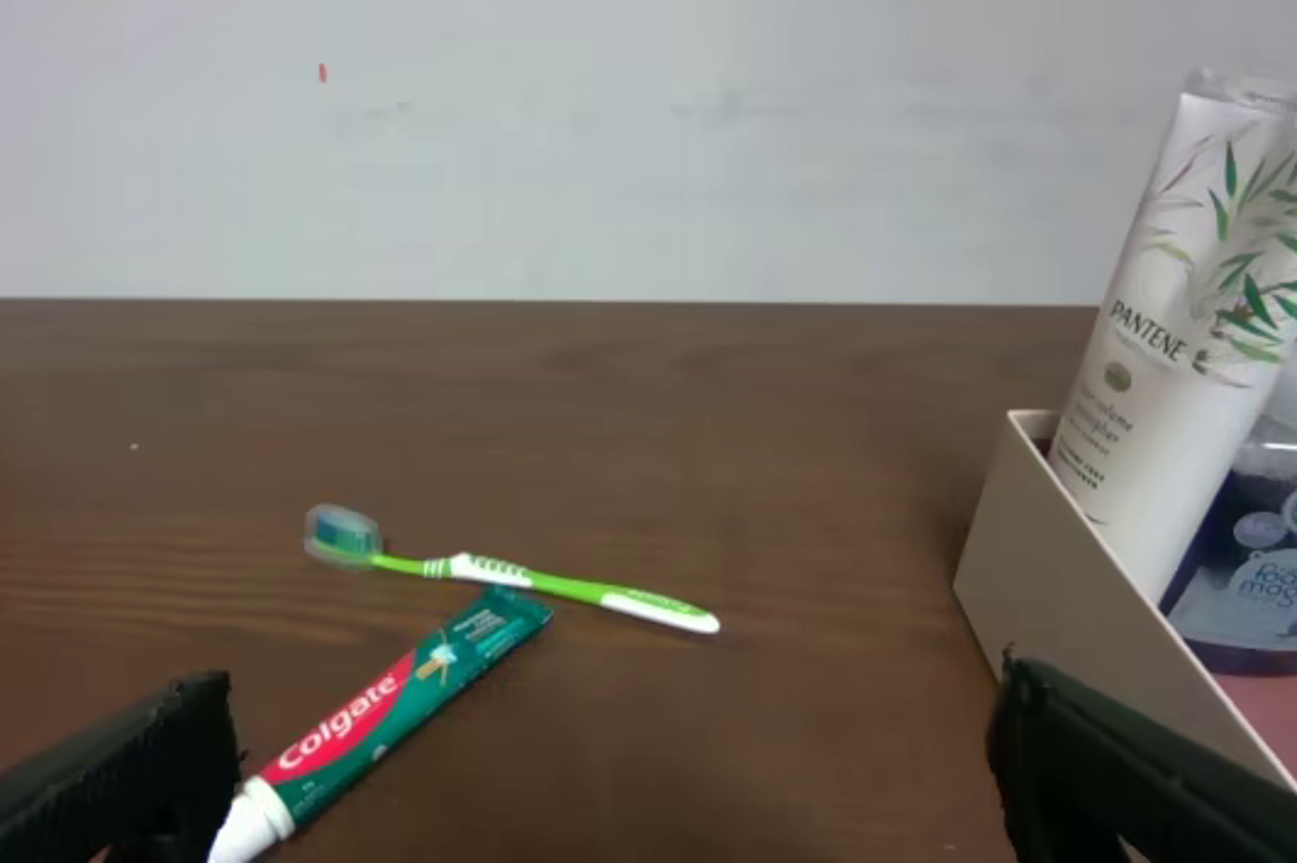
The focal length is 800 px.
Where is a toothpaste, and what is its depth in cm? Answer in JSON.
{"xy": [281, 800], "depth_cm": 24.6}
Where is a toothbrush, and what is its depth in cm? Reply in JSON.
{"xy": [340, 532], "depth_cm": 35.6}
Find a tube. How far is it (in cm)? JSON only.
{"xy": [1256, 203], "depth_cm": 20.8}
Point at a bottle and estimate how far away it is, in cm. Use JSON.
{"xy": [1266, 593], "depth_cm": 28.2}
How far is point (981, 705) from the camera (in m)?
0.297
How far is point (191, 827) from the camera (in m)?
0.090
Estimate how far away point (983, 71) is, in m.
0.521
